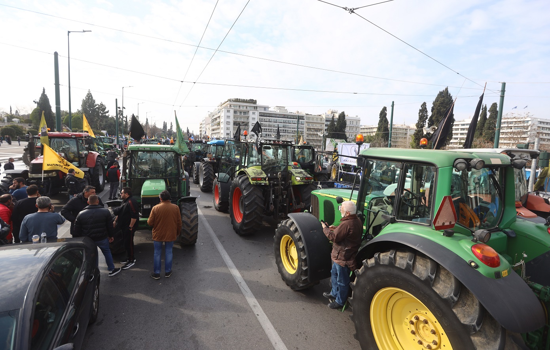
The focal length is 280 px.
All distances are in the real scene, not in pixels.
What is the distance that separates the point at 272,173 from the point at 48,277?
17.3 feet

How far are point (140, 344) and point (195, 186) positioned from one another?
449 inches

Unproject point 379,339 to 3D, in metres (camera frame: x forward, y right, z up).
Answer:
(2.74, 1.03, -1.62)

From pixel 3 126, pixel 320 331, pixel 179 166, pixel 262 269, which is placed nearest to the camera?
pixel 320 331

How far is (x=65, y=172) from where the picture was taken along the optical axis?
9328 mm

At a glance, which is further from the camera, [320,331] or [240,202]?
[240,202]

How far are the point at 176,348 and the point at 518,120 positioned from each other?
28801 mm

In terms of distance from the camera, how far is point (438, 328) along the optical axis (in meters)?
2.33

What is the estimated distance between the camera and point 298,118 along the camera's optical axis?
108ft

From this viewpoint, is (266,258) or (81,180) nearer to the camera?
(266,258)

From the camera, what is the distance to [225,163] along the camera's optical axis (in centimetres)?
1083

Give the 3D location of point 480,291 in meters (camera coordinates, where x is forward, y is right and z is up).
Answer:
(2.04, 1.51, -0.85)

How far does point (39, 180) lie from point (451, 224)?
1154cm

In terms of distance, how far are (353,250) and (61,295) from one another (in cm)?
309

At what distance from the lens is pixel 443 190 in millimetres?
2510

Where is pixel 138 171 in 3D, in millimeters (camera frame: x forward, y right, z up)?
(6531, -3216, 74)

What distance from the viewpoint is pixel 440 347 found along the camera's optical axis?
232cm

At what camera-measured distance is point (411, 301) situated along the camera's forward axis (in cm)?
257

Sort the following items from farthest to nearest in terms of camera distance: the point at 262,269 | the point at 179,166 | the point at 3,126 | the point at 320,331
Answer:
1. the point at 3,126
2. the point at 179,166
3. the point at 262,269
4. the point at 320,331

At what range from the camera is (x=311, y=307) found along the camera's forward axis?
3967 millimetres

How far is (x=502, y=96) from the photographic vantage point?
9.81 m

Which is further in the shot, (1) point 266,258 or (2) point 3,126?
(2) point 3,126

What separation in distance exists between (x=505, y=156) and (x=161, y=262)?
5.25 meters
